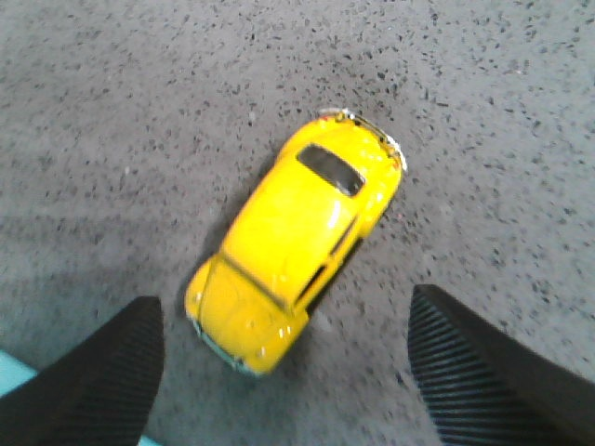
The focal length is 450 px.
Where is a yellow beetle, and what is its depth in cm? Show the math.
Pixel: (331, 183)
Edge pixels: (244, 205), (338, 270)
Span in pixels = √((338 - 244)² + (270 - 205)²) = 114 px
Real span ≈ 4.4 cm
Distance = focal length × real span / span in pixels = 450 × 4.4 / 114 = 17.4 cm
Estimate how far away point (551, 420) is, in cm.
6.2
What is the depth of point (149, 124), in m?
0.226
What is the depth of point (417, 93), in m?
0.195
